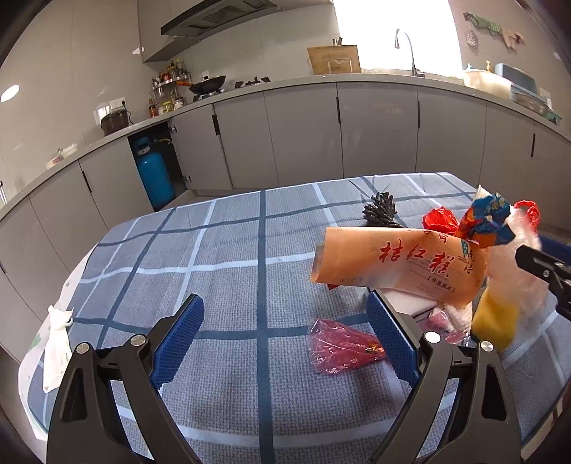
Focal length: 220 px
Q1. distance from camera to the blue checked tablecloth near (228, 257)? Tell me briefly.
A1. Looks like 0.296 metres.

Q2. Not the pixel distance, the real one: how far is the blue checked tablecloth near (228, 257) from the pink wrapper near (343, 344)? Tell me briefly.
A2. approx 0.194 metres

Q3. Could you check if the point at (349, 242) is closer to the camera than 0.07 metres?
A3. No

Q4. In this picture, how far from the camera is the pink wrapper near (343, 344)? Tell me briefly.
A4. 0.159 metres.

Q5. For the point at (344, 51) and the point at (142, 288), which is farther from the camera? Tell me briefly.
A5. The point at (344, 51).

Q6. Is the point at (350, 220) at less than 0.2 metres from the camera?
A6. No

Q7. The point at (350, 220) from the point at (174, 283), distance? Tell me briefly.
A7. 0.264 metres or so.

